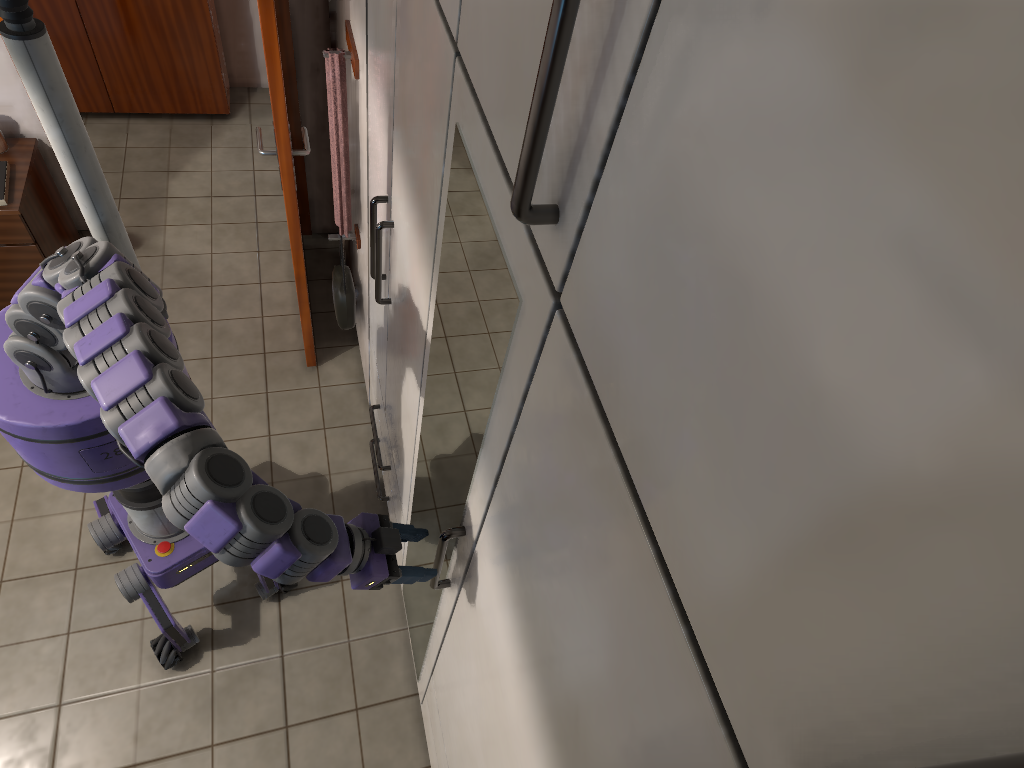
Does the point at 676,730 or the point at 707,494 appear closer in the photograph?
the point at 707,494

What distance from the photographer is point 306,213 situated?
2.930 meters

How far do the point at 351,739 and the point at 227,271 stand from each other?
198.2 centimetres

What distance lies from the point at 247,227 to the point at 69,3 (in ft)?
4.005

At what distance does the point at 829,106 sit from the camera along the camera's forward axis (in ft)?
0.731

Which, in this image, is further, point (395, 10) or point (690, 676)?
point (395, 10)

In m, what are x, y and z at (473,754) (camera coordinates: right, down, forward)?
(-0.066, 0.634, 1.083)

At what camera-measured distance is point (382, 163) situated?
53.78 inches

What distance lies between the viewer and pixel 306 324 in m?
2.376

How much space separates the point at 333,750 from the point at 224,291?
1872mm

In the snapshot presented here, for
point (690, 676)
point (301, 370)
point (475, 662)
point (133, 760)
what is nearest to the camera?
point (690, 676)

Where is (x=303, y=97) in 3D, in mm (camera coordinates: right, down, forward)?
(-824, -1132, 2500)

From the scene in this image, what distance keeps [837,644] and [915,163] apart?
0.178 meters

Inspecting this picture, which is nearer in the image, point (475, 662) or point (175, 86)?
point (475, 662)

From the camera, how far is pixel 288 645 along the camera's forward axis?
6.466ft

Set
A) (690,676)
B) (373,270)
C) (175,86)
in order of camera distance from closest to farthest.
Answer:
(690,676)
(373,270)
(175,86)

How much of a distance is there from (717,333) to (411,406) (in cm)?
109.8

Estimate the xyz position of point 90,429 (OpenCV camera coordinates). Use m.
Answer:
(-0.752, 0.081, 1.129)

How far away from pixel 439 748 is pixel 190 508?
43.65 inches

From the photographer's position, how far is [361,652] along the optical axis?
199.6cm

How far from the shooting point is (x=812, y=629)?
10.23 inches

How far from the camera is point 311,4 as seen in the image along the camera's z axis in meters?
2.239

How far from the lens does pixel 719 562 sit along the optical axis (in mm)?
318
